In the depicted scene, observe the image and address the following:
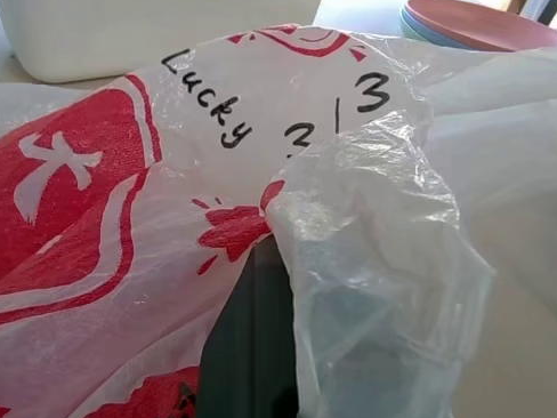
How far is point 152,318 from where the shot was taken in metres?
0.10

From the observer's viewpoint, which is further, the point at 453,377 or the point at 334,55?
the point at 334,55

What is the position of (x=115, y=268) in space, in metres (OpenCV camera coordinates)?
(-0.039, 0.014, 0.104)

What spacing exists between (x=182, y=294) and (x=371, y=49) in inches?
3.32

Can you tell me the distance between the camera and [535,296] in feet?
0.84

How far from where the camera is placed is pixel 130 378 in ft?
0.30

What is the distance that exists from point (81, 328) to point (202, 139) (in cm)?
6.4

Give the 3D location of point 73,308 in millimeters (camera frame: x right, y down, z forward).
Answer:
(-46, 23, 97)

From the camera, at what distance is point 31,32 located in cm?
27.5

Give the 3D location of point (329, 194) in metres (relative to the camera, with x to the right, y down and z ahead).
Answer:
(0.009, -0.003, 0.080)

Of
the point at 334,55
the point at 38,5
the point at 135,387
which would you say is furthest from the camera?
the point at 38,5

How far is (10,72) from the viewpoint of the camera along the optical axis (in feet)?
0.97

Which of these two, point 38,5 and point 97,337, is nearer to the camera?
point 97,337

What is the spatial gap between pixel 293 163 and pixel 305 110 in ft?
0.14

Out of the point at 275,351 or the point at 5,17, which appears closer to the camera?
the point at 275,351

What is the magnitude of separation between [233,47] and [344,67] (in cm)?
3.8

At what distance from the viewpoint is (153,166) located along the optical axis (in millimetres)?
130

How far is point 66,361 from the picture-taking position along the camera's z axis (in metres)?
0.09

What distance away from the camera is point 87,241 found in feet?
0.36

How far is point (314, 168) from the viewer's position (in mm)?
86

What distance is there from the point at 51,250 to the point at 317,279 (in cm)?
7.5

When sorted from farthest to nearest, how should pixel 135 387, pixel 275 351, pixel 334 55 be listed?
pixel 334 55, pixel 135 387, pixel 275 351
